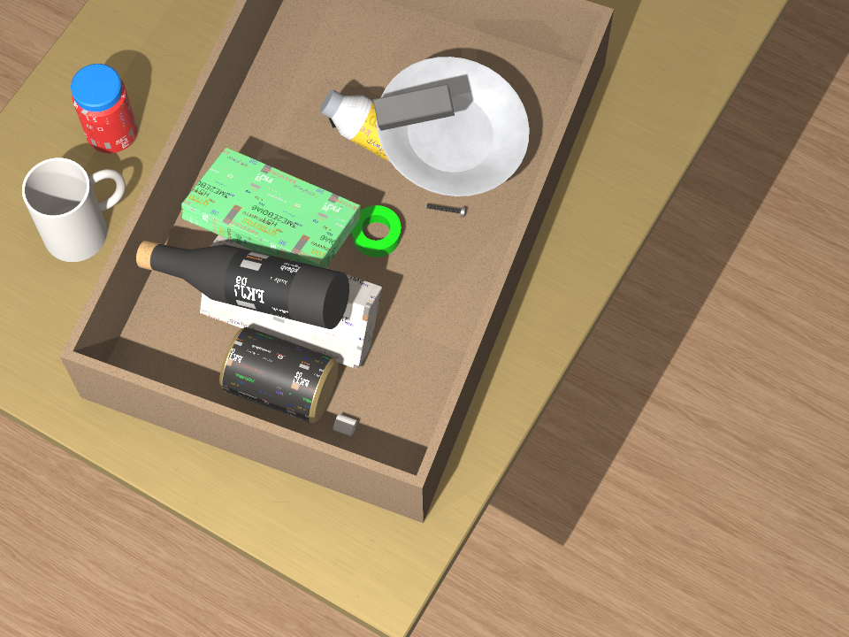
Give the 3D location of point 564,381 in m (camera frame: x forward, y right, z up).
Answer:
(2.901, 0.227, -0.103)

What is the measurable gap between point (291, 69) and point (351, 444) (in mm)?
474

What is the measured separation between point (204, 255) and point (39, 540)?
3.583 ft

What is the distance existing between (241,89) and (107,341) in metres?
0.36

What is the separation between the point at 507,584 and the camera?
2769 mm

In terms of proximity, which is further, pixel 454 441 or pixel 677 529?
pixel 677 529

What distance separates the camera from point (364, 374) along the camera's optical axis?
6.419ft

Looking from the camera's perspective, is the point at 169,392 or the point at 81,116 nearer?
the point at 169,392

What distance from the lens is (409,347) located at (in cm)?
196.9

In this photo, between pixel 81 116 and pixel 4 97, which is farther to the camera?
pixel 4 97

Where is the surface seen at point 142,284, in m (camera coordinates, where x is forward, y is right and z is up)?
(1.993, -0.314, 0.038)

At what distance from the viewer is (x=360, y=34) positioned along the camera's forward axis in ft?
6.98

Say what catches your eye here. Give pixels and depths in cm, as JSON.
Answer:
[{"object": "can", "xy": [279, 374], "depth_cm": 188.0}, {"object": "cap", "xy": [345, 425], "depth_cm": 191.4}]

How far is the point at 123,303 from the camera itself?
194.9cm

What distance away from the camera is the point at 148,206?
1920mm

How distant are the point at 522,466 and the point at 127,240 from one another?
3.634ft

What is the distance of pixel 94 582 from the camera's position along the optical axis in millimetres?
2775

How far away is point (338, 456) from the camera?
1.80 m
